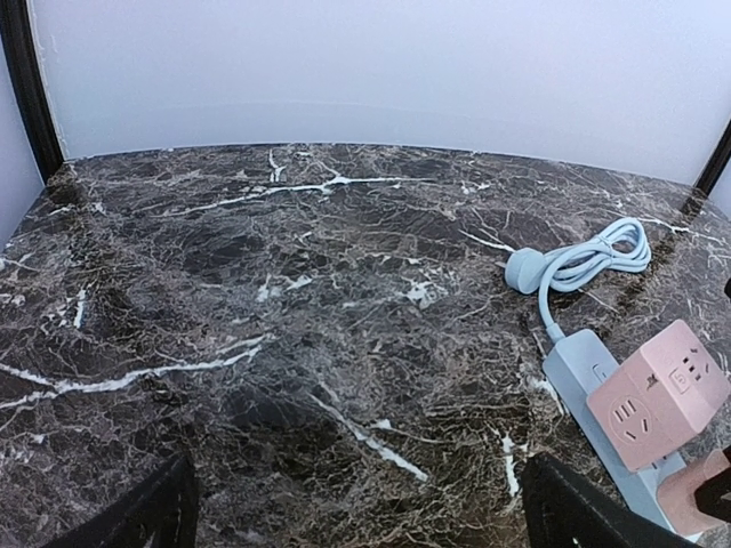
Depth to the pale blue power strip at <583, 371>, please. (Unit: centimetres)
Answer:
21.4 centimetres.
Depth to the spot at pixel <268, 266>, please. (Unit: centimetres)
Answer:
30.1 centimetres.
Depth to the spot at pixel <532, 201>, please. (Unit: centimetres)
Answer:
41.6 centimetres.
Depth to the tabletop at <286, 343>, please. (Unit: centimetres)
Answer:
25.4 centimetres.
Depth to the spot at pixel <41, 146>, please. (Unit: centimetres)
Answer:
38.5 centimetres.
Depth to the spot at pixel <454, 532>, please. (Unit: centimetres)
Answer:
17.5 centimetres.
